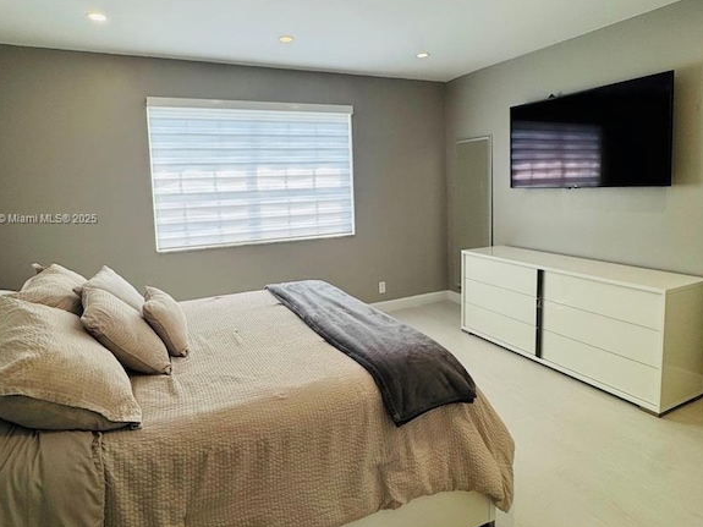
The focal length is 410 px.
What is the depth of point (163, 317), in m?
1.834
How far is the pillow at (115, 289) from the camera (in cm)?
206.2
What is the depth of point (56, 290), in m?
1.712
